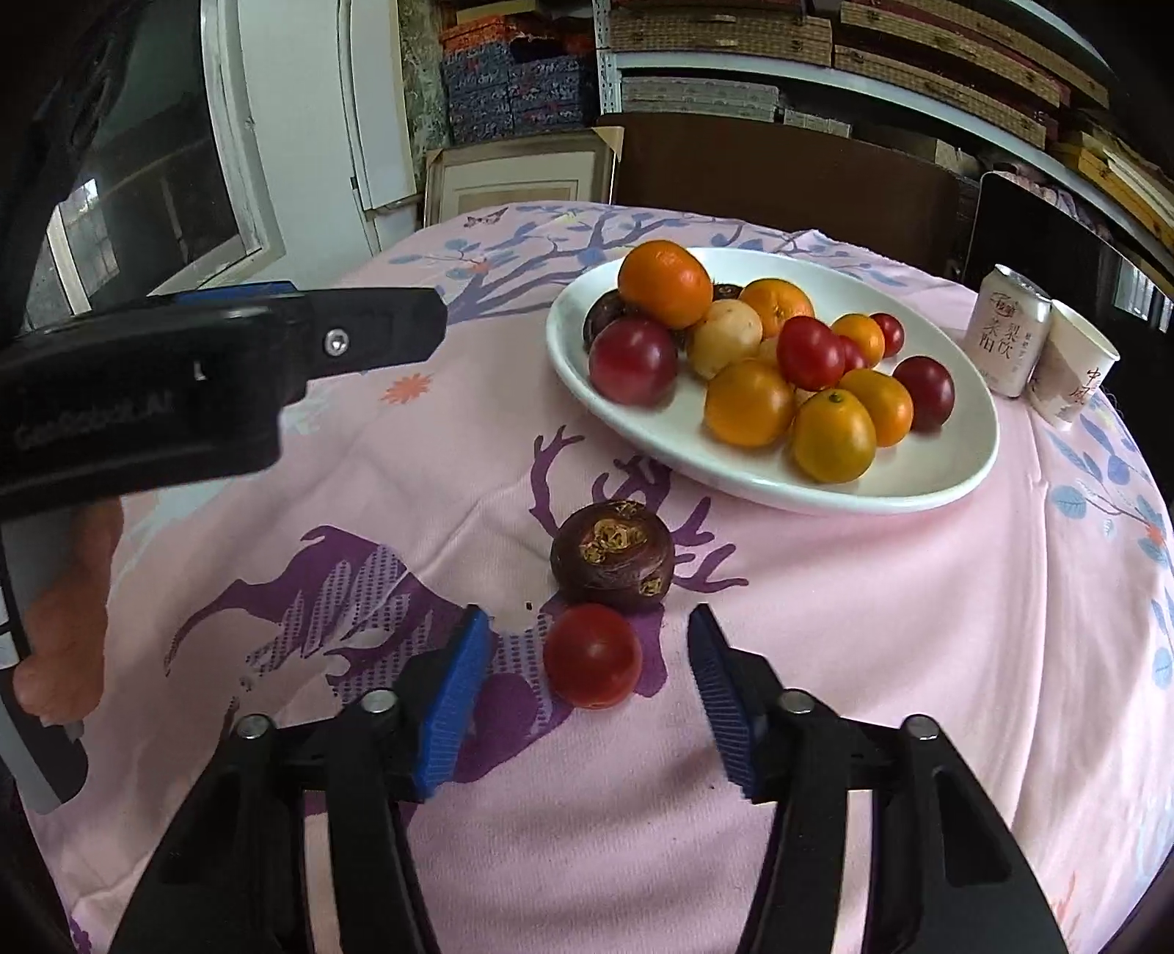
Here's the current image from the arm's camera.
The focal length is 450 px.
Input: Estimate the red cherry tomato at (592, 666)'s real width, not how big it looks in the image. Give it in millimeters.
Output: 28mm
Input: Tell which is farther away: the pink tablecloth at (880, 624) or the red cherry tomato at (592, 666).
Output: the pink tablecloth
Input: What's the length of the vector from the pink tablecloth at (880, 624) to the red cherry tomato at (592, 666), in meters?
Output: 0.107m
